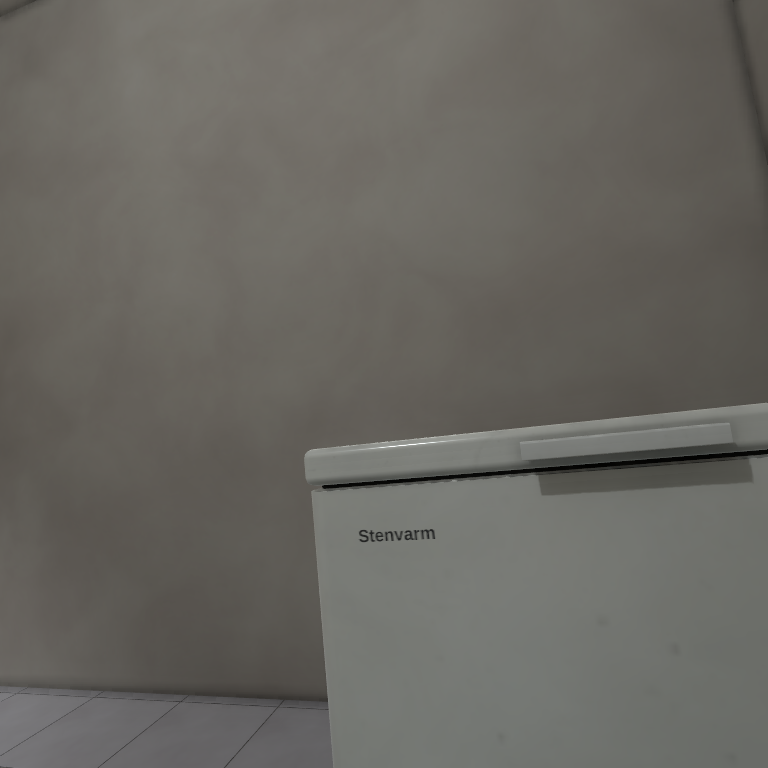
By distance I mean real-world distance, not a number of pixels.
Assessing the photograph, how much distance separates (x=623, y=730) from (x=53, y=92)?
248.9cm

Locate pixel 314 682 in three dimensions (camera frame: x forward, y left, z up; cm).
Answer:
(132.1, 19.1, -82.2)

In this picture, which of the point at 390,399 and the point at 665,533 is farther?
the point at 390,399

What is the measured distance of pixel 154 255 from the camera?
1.607 m

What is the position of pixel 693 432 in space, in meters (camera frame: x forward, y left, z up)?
(0.574, -0.370, -0.058)

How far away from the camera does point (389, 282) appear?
1.368 m

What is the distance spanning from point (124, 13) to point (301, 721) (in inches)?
93.90

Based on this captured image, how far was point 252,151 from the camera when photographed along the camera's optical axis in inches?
60.52

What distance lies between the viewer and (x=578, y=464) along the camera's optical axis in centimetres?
64.9

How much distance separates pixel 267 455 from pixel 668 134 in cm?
136.6

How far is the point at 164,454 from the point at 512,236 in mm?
1234

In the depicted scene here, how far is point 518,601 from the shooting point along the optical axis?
0.645m

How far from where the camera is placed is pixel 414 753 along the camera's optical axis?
0.664 meters

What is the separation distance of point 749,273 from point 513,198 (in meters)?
0.586

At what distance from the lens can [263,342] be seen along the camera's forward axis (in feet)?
4.798

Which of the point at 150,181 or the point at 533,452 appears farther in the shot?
the point at 150,181

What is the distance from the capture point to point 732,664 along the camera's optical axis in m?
0.573

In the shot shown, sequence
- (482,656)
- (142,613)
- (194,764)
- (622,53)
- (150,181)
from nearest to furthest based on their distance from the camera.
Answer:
(482,656)
(194,764)
(622,53)
(142,613)
(150,181)

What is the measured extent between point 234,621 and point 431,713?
3.041ft

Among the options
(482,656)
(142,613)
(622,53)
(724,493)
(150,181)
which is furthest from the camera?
(150,181)

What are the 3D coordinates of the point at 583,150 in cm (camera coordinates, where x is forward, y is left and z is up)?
(125.3, -52.1, 61.0)

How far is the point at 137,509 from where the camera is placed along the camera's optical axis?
153.3 cm

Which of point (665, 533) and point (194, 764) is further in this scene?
point (194, 764)
